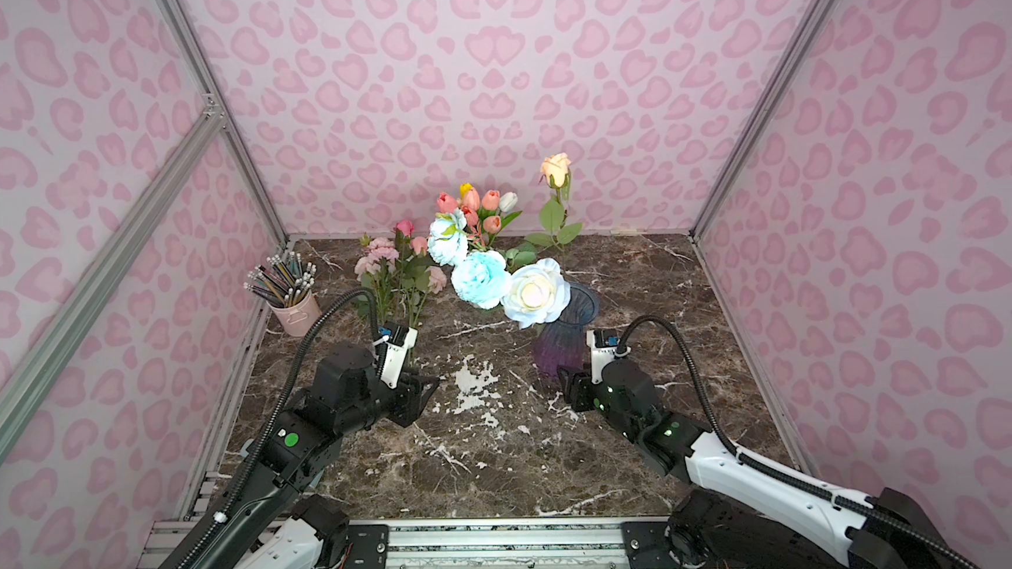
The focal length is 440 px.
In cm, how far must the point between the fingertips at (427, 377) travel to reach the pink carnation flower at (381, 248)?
43.2
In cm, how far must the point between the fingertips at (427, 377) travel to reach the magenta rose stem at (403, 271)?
42.5
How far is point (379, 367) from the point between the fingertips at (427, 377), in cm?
9.1
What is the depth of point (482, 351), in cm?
100.2
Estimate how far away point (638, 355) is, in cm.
99.2
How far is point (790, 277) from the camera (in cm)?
95.1
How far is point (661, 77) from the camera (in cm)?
94.0
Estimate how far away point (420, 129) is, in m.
1.03
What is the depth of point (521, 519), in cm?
78.7
